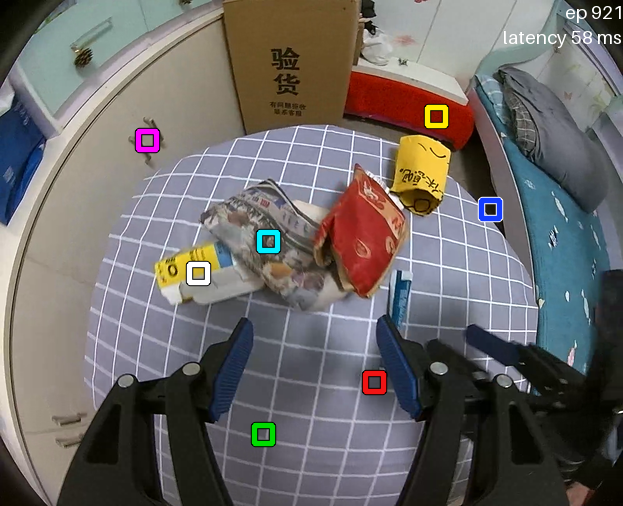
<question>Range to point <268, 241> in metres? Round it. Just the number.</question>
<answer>0.18</answer>
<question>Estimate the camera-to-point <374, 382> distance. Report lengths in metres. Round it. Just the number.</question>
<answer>0.20</answer>
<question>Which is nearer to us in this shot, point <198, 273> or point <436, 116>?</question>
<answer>point <198, 273></answer>
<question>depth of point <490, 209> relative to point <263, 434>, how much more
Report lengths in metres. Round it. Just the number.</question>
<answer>0.94</answer>
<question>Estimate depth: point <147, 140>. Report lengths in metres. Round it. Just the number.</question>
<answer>0.45</answer>
